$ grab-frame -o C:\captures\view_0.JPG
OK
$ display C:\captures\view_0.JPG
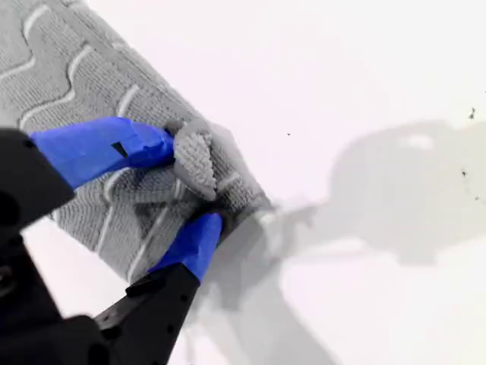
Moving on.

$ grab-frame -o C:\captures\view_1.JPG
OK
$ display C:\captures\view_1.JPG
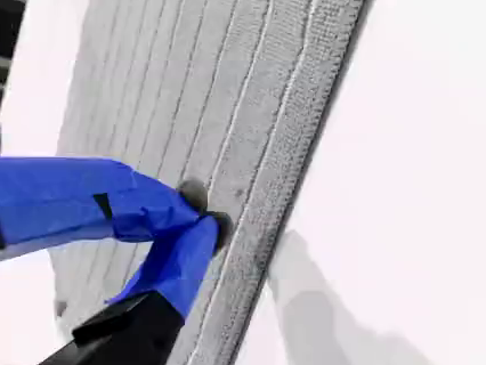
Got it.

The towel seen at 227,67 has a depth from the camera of 18.6 cm.
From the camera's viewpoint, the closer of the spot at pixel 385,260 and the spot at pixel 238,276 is the spot at pixel 385,260.
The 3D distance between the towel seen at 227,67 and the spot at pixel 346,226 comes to 8.5 cm.
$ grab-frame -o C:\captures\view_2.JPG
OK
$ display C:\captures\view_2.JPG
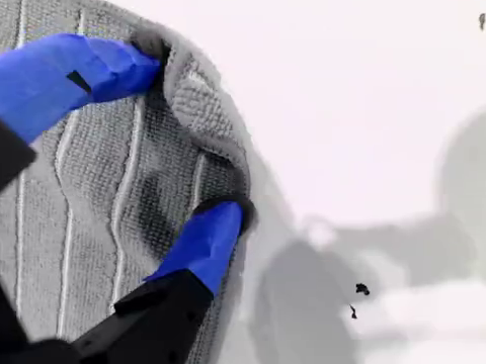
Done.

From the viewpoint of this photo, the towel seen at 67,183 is 17.5 cm away.
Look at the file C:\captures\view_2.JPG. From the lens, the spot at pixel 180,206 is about 15.5 cm away.
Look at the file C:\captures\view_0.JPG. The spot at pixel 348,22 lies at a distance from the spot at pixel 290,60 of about 2.3 cm.
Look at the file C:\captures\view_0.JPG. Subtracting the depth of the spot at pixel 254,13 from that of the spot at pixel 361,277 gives 2.6 cm.
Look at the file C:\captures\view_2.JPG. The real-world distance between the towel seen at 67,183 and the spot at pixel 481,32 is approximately 14.5 cm.
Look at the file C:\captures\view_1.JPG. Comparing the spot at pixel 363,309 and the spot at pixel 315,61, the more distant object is the spot at pixel 315,61.
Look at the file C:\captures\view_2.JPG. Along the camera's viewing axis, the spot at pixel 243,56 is 12.0 cm out.
